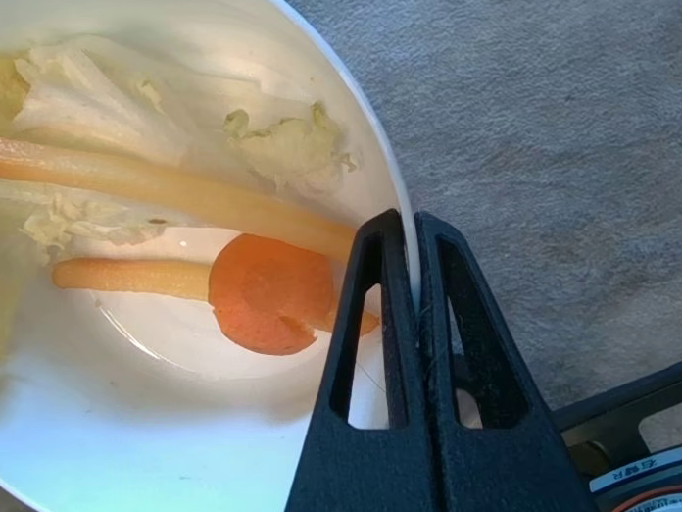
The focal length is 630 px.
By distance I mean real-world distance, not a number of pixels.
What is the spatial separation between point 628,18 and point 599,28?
0.031m

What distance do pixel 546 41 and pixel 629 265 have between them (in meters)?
0.275

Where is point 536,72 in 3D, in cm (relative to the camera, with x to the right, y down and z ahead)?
(21.9, -20.7, 69.8)

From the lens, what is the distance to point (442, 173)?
0.753 metres

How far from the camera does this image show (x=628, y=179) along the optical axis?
2.308ft

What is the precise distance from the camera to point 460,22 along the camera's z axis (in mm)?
706

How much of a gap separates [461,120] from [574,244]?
7.86 inches

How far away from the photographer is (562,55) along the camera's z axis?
68.9 centimetres

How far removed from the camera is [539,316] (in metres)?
0.769

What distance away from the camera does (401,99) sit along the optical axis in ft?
2.426

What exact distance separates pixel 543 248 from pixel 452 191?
0.129 meters

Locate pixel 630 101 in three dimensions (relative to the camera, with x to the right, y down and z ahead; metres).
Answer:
(0.320, -0.171, 0.683)

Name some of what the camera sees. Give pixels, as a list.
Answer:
- scraps (140, 194)
- dish (121, 448)

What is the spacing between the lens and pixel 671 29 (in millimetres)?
655

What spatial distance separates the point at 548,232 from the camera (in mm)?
741
